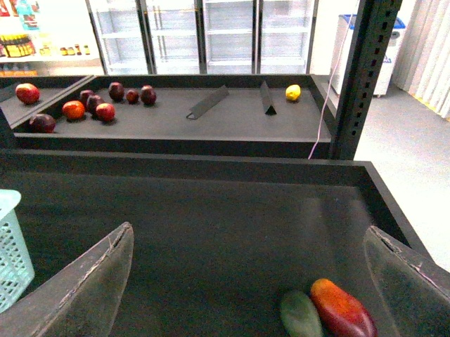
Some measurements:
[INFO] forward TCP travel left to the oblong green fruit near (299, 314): 8 inches
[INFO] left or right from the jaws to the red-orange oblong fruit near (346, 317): right
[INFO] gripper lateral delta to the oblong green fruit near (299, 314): 4 inches right
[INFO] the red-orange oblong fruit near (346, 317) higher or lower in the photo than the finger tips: lower
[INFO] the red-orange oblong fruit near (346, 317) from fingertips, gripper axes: 7 inches right, then 14 inches down, then 7 inches forward
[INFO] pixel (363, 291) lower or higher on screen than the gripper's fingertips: lower
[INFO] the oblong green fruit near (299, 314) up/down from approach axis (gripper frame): 14 inches down
